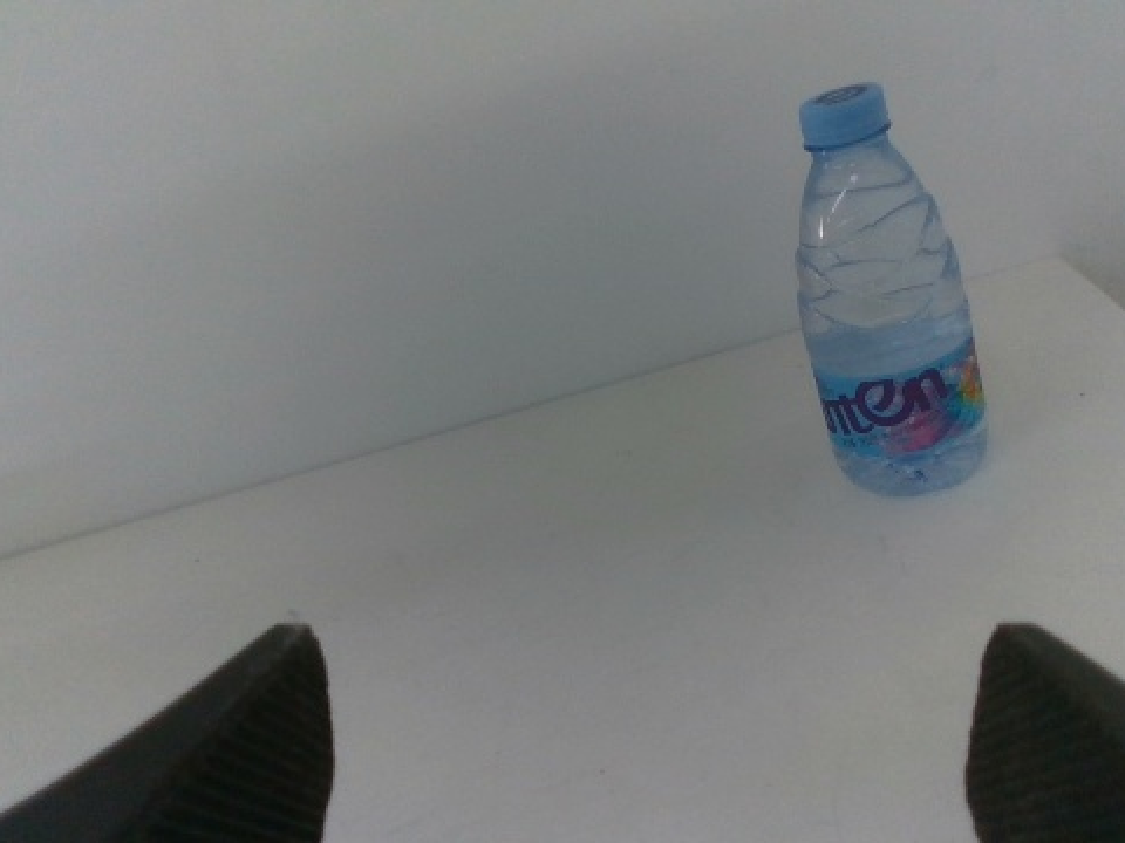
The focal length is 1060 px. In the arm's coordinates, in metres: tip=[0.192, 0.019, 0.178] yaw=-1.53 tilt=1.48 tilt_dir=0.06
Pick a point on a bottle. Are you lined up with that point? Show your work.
Bottle: pixel (884, 307)
Going straight down, the gripper lands: below the picture
Gap right in the picture ≈ 0.084 m
Gap up in the picture ≈ 0.286 m
Picture right, in the arm's axes = (cos(yaw), sin(yaw)) = (cos(-1.53), sin(-1.53)) = (0.041, -0.999)
Picture up, in the arm's axes = (-sin(yaw), cos(yaw)) = (0.999, 0.041)
Move = gap right × picture right + gap up × picture up = 0.084 × (0.041, -0.999) + 0.286 × (0.999, 0.041) = (0.289, -0.072) m
Goal = tip + move = (0.192, 0.019) + (0.289, -0.072) = (0.481, -0.053) m
Distance to move = √(0.289² + (-0.072)²) = 0.298 m
Lined up (within 0.02 m)? 0.298 ≥ 0.02, so no
